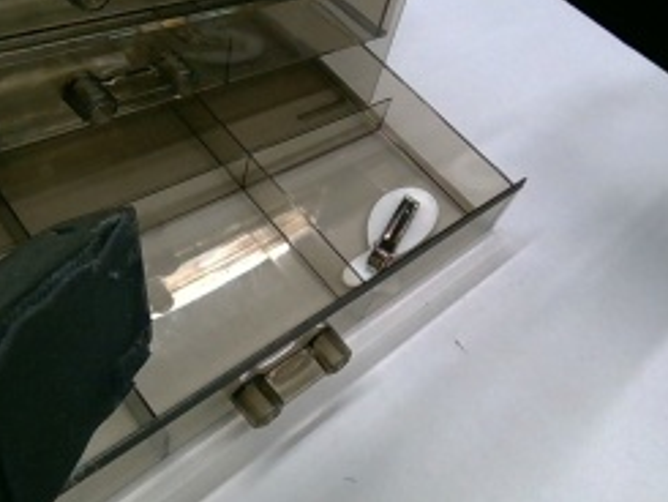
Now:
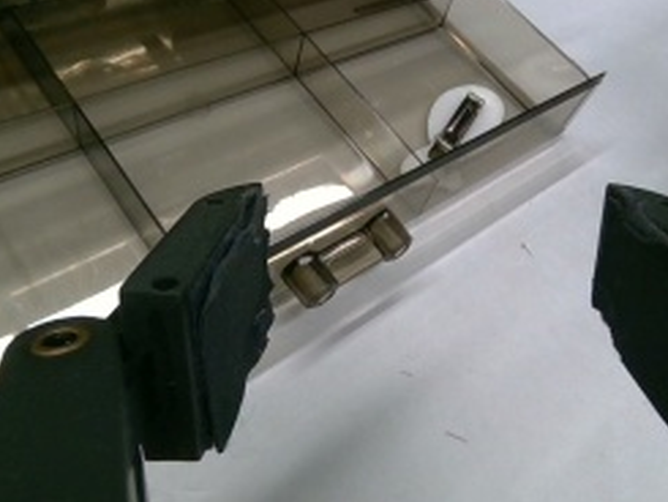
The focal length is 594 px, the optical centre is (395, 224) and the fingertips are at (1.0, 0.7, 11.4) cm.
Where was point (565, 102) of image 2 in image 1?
[494, 206]
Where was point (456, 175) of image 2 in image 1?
[395, 281]
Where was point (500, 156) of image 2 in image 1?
[435, 257]
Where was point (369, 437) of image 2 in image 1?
out of view
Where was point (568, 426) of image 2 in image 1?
out of view
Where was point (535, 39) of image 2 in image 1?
[461, 144]
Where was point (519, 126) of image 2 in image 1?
[452, 234]
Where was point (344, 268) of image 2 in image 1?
[289, 386]
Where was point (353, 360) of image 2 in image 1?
[299, 471]
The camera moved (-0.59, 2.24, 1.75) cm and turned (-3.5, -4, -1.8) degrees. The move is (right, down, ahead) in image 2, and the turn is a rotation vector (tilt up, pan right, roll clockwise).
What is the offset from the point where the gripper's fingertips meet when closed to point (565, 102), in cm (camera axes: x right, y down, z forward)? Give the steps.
Same point in image 1: (494, 206)
Lens distortion: small
With the camera's turn undone = (494, 206) rotated by (3.5, 4, 1.8) degrees = (539, 173)
Disparity in y = 173 − 102 = 71 px
Pixels from centre = 173 − 224 = -51 px
Depth = (focal length × move down − pixels from centre × move ahead) / disparity = (594 × 2.24 − (-51) × 1.75) / 71 = (1330.56 − (-89.25)) / 71 = 1419.81 / 71 = 20.0 cm
Right of the camera = (x − centre x) × depth / focal length = (565 − 395) × 20.0 / 594 = 5.7 cm
Down from the camera = (y − centre y) × depth / focal length = (102 − 224) × 20.0 / 594 = -4.1 cm
From the fingertips = (right, down, depth) − fingertips = (5.7, -4.1, 20.0) − (1.0, 0.7, 11.4) = (4.7, -4.8, 8.6) cm
Is that point where the fingertips would close? no
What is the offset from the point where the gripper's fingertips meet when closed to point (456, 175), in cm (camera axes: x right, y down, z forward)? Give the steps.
Same point in image 1: (395, 281)
Lens distortion: small
With the camera's turn undone = (395, 281) rotated by (3.5, 4, 1.8) degrees = (435, 245)
Disparity in y = 245 − 175 = 70 px
Pixels from centre = 245 − 224 = 21 px
Depth = (focal length × move down − pixels from centre × move ahead) / disparity = (594 × 2.24 − 21 × 1.75) / 70 = (1330.56 − 36.75) / 70 = 1293.81 / 70 = 18.5 cm
Right of the camera = (x − centre x) × depth / focal length = (456 − 395) × 18.5 / 594 = 1.9 cm
Down from the camera = (y − centre y) × depth / focal length = (175 − 224) × 18.5 / 594 = -1.5 cm
From the fingertips = (right, down, depth) − fingertips = (1.9, -1.5, 18.5) − (1.0, 0.7, 11.4) = (0.9, -2.2, 7.1) cm
Is that point where the fingertips would close? no
